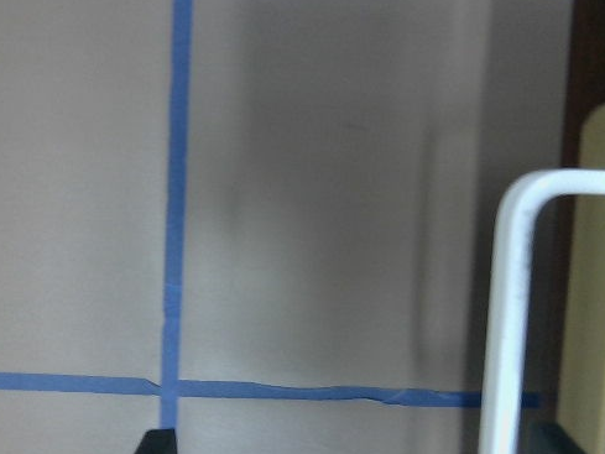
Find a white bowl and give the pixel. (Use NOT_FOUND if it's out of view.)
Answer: NOT_FOUND
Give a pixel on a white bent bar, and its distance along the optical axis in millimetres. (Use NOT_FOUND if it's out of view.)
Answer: (506, 342), 185 mm
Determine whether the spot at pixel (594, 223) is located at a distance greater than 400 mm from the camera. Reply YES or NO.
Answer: NO
